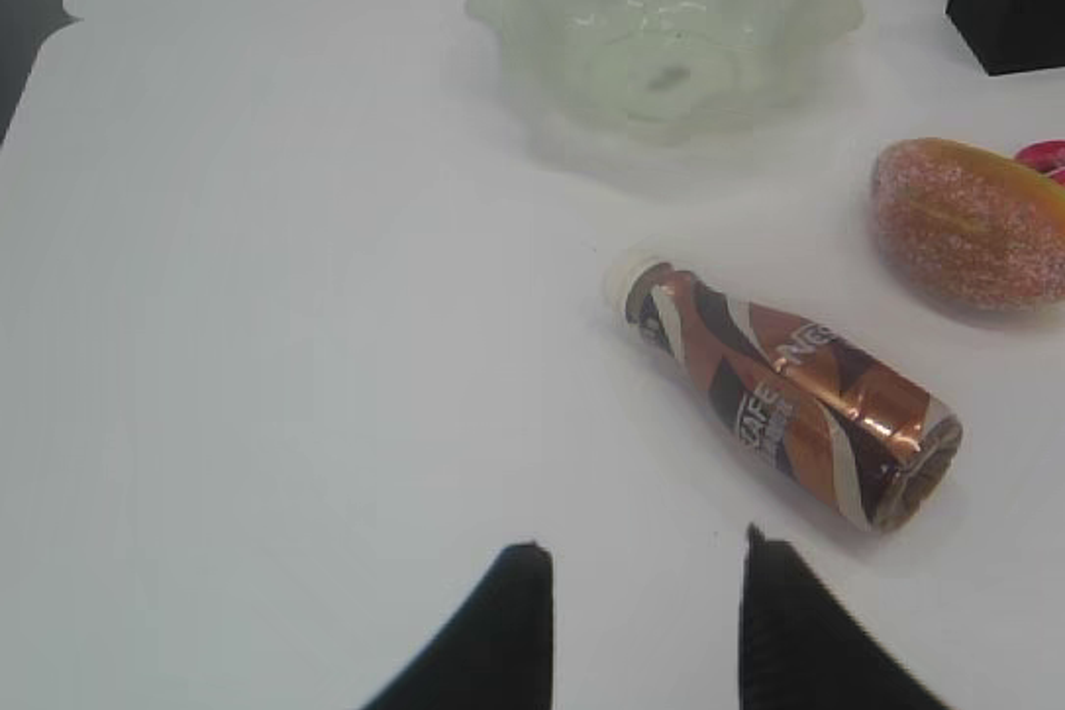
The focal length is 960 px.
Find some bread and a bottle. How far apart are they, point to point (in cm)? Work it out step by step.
Bread: pixel (985, 218), depth ≈ 42.1 cm
Bottle: pixel (795, 393), depth ≈ 36.5 cm
Gap across the image ≈ 11.8 cm
Depth gap = 42.1 − 36.5 = 5.6 cm
Straight-line distance = √(gap across the image² + depth gap²) = √(11.8² + 5.6²) = 13.1 cm
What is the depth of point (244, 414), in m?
0.43
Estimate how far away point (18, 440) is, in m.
0.43
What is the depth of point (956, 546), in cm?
38.4
